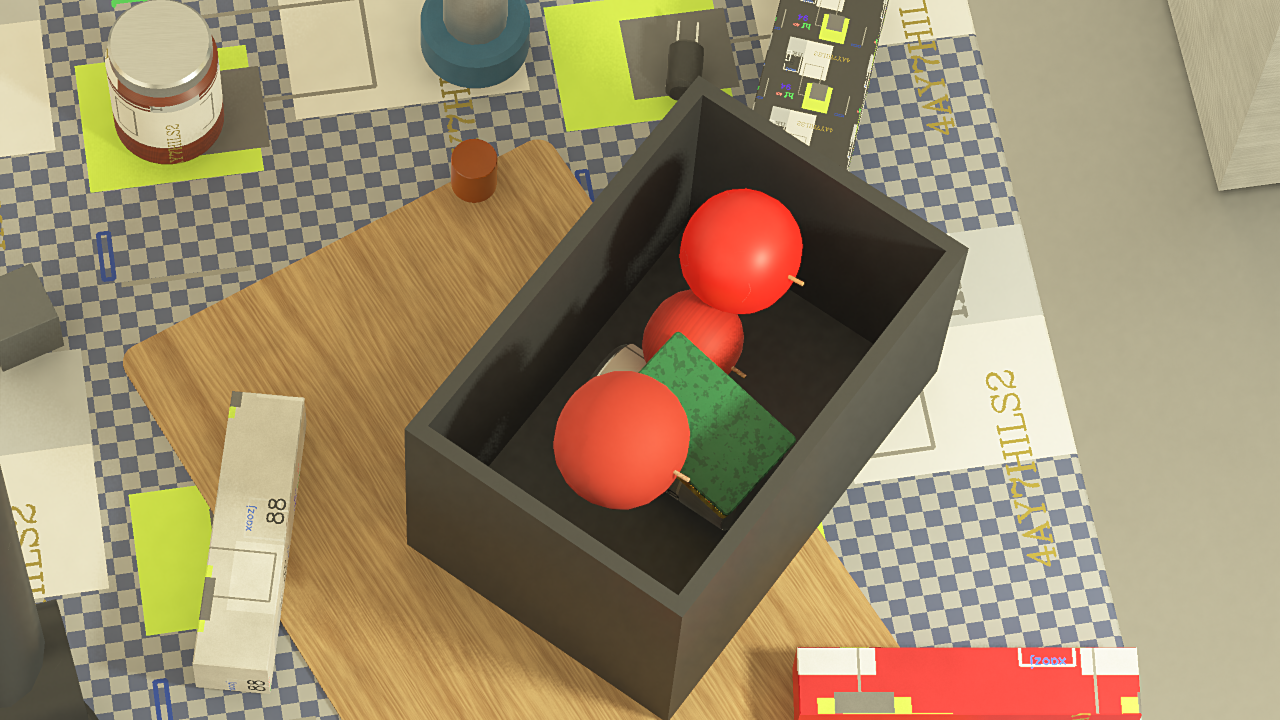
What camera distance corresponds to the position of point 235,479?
2.41 meters

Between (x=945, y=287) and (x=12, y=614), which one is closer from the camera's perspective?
(x=12, y=614)

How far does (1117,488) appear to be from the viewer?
3.36 meters

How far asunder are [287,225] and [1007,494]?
49.8 cm

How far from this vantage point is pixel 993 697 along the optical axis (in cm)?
237.5

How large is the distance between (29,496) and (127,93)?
264mm

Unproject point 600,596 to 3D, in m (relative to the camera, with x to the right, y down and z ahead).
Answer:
(-0.023, 0.139, 2.301)

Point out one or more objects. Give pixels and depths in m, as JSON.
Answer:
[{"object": "plug", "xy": [683, 65], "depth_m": 2.578}]

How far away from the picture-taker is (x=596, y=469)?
227.0cm

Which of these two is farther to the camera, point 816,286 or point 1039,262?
point 1039,262

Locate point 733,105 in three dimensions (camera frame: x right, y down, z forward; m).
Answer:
(0.057, -0.156, 2.396)

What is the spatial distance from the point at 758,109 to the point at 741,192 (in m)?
0.16

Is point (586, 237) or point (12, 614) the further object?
point (586, 237)

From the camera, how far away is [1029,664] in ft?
7.83

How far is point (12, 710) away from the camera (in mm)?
2192

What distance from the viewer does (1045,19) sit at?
356.4 centimetres

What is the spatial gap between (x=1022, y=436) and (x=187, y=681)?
1.811 feet

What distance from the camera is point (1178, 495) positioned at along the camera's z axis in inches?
132.24
